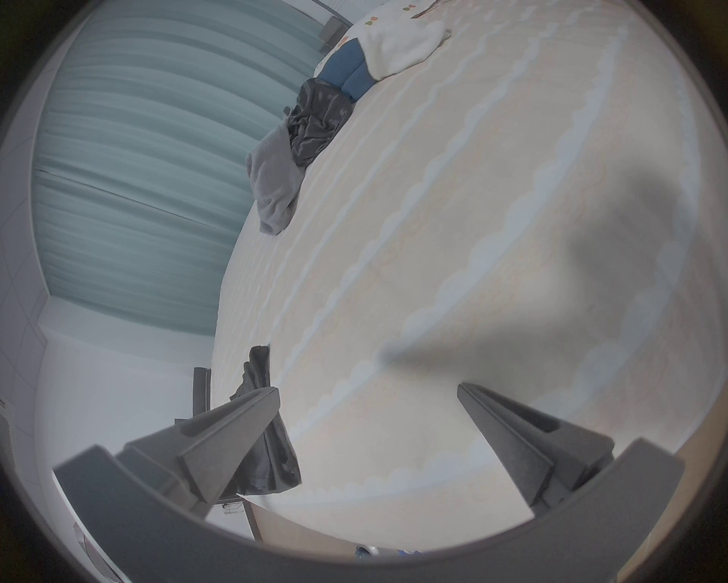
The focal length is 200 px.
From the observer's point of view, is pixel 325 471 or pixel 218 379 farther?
pixel 218 379

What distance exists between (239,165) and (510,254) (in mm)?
1633

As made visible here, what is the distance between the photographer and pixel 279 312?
0.278 m

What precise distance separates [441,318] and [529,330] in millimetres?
46

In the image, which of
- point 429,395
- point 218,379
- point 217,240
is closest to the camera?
point 429,395

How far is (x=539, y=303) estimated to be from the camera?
70 mm

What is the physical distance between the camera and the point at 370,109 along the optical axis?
236 mm

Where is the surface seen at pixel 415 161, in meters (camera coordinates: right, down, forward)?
(0.043, -0.109, 0.145)

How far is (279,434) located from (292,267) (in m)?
0.228

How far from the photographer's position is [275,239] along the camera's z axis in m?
0.391

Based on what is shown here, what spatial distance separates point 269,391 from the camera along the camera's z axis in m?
0.084

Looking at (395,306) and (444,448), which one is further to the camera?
(395,306)

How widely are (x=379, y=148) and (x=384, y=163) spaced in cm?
3.3

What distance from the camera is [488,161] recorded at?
98 millimetres

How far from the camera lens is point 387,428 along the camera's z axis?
110 mm

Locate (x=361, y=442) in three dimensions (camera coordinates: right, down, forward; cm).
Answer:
(-0.2, 10.8, 12.1)

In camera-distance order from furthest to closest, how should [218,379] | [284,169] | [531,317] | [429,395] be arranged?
1. [218,379]
2. [284,169]
3. [429,395]
4. [531,317]

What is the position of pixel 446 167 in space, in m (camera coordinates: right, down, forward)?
(0.059, -0.090, 0.122)

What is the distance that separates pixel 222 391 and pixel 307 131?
2.772 ft

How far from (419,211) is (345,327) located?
4.18 inches

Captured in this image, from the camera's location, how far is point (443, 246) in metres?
0.113

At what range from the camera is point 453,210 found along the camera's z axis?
0.368ft
